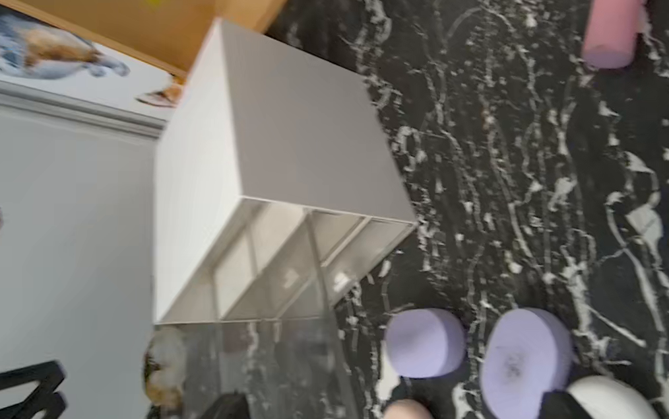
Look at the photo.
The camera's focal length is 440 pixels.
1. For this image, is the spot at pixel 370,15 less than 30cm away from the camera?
Nope.
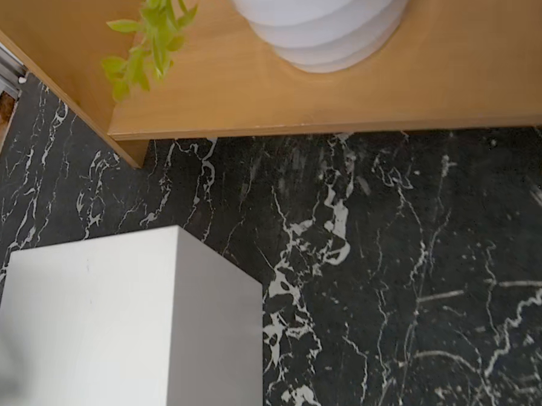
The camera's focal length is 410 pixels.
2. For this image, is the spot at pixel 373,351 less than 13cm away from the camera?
Nope.
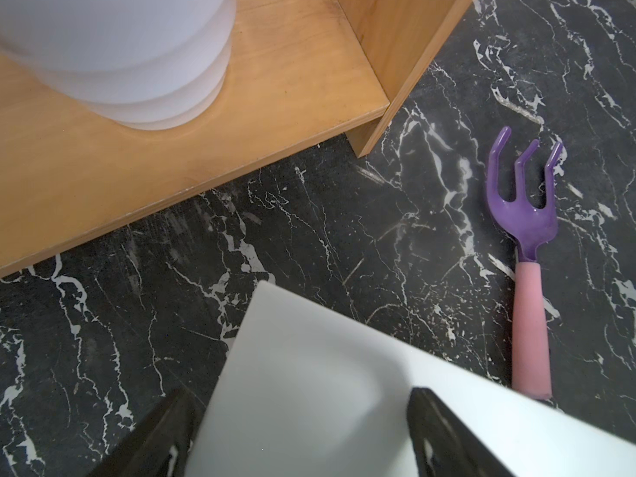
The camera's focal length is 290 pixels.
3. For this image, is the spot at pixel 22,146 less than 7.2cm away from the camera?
Nope.
